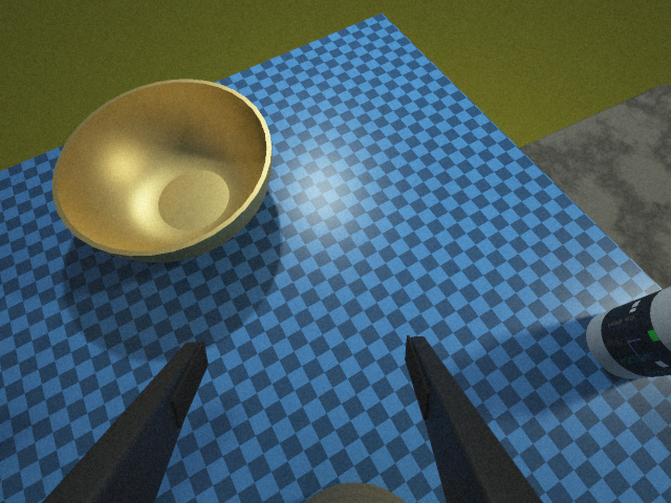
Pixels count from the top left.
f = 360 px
Input: In the gripper frame, what is the left/right and up/down move toward the bowl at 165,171?
Output: Jog 11.8 centimetres left and 5.2 centimetres up.
Input: Is the tool tip closer to the point at 375,224 or the point at 618,135?
Output: The point at 375,224 is the nearer one.
Input: Which way is the point at 226,303, left or right of the gripper jaws?
Output: From what I can see, left.
Input: By how much should the gripper move forward to bring its tips level with the bowl?
Output: Approximately 16.0 centimetres.
Input: fingertips to the point at 226,303, forward component along the tool axis only?
Output: 8.2 centimetres or so.
